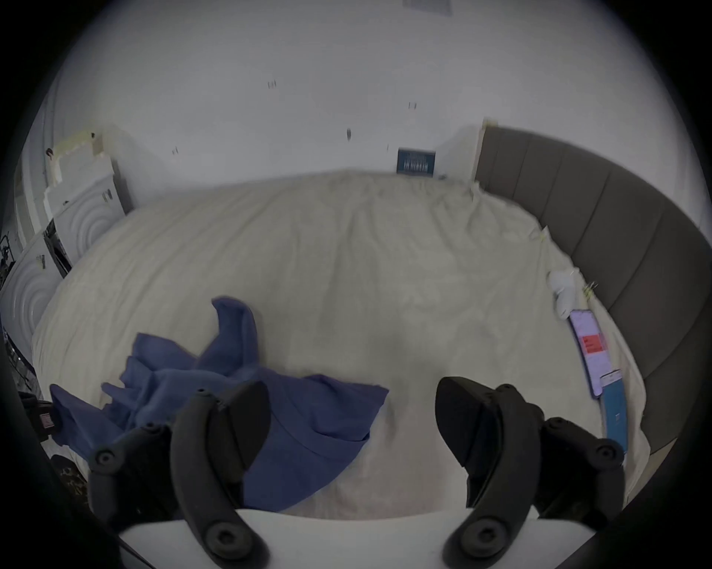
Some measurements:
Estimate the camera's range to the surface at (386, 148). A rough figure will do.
32in.
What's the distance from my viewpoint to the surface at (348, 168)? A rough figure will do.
34in.
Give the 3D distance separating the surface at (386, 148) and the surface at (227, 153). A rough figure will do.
30in.
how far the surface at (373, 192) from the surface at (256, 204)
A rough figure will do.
13in.
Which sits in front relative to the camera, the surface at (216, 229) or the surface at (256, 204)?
The surface at (216, 229).
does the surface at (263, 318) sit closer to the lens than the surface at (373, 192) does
Yep.
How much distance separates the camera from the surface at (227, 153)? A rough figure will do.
30in.
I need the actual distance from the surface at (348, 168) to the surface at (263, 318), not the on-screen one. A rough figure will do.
33in.
